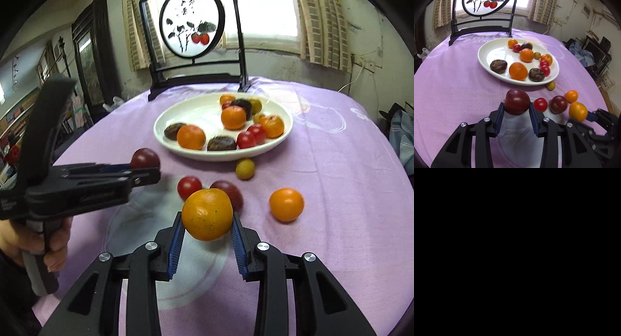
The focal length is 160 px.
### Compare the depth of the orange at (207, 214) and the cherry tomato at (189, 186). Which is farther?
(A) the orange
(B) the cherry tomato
(B) the cherry tomato

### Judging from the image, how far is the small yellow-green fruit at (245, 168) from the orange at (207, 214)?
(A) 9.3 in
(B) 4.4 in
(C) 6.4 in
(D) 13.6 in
(B) 4.4 in

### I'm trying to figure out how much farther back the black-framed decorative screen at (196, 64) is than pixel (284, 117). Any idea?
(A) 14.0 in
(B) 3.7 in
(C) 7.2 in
(C) 7.2 in

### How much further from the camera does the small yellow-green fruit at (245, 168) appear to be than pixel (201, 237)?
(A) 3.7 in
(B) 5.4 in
(A) 3.7 in

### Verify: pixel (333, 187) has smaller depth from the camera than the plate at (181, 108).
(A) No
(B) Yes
(B) Yes

